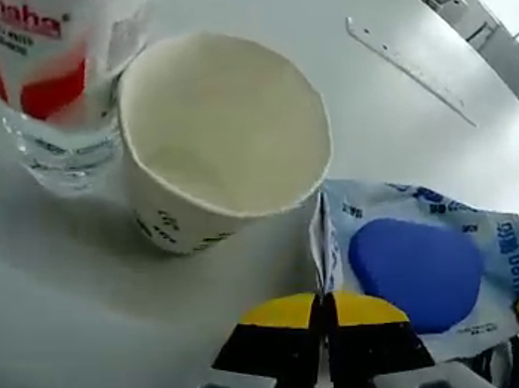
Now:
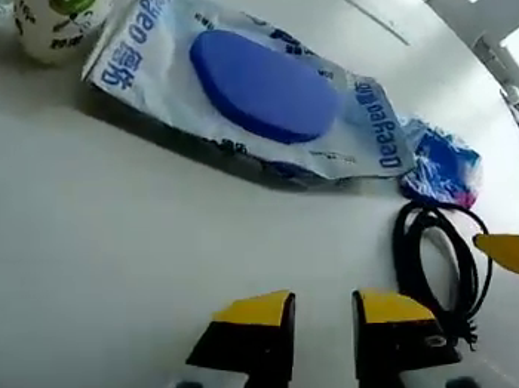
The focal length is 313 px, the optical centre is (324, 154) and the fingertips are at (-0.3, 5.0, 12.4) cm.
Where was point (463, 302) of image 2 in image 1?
[513, 386]
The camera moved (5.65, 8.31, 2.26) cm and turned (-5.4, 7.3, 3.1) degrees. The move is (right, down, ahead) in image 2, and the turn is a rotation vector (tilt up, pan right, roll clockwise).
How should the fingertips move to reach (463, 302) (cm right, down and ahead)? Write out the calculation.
Match in image 1: (513, 386)
Lens distortion: too large to triangulate
Depth ~ 22.0 cm
Right of the camera ~ 11.5 cm
Down from the camera ~ 12.3 cm
From the fingertips = (right, down, depth) - fingertips = (11.5, 12.3, 22.0) - (-0.3, 5.0, 12.4) = (11.8, 7.3, 9.6) cm
Would closing now pinch that exact spot? no
